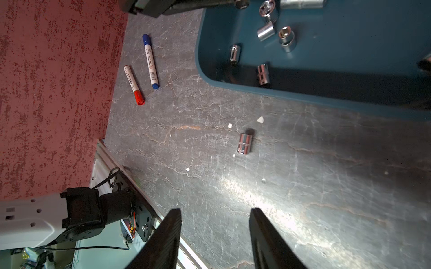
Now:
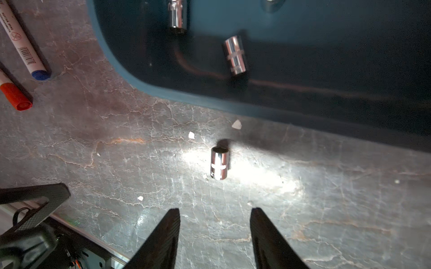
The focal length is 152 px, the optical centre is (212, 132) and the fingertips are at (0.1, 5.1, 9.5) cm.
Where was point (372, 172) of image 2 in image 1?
[362, 162]
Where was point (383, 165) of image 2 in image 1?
[372, 157]
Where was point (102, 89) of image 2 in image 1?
[184, 95]
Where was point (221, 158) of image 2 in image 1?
[246, 138]
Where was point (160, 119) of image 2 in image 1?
[213, 114]
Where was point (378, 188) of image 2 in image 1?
[369, 177]
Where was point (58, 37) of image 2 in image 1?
[169, 67]
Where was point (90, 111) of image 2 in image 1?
[174, 107]
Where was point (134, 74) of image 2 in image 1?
[208, 76]
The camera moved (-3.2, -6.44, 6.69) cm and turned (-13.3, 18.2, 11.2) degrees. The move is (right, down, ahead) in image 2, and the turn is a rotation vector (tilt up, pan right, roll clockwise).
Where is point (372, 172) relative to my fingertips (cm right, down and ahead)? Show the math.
In image 1: (362, 162)
Lens distortion: small
With the camera's turn undone = (362, 162) rotated by (13.3, -18.2, -11.2) degrees = (287, 104)
Parallax in x = 287 - 372 = -85 px
Pixels from centre = 287 - 212 = 75 px
Depth = (focal length × move right - pixels from centre × move ahead) / parallax = (152 × (-3.2) - 75 × 6.69) / (-85) = (-486.4 - 501.75) / (-85) = -988.15 / (-85) = 11.6 cm
Right of the camera ≈ 12.3 cm
Down from the camera ≈ 2.9 cm
From the fingertips = (right, down, depth) - fingertips = (12.3, 2.9, 11.6) - (0.1, 5.1, 9.5) = (12.2, -2.2, 2.1) cm
Is that point where the fingertips would close? no
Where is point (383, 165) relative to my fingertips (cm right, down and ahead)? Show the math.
In image 1: (372, 157)
Lens distortion: small
With the camera's turn undone = (372, 157) rotated by (13.3, -18.2, -11.2) degrees = (293, 99)
Parallax in x = 293 - 383 = -90 px
Pixels from centre = 293 - 212 = 81 px
Depth = (focal length × move right - pixels from centre × move ahead) / parallax = (152 × (-3.2) - 81 × 6.69) / (-90) = (-486.4 - 541.89) / (-90) = -1028.29 / (-90) = 11.4 cm
Right of the camera = (x - centre x) × depth / focal length = (383 - 212) × 11.4 / 152 = 12.8 cm
Down from the camera = (y - centre y) × depth / focal length = (165 - 132) × 11.4 / 152 = 2.5 cm
From the fingertips = (right, down, depth) - fingertips = (12.8, 2.5, 11.4) - (0.1, 5.1, 9.5) = (12.7, -2.6, 1.9) cm
Is that point where the fingertips would close? no
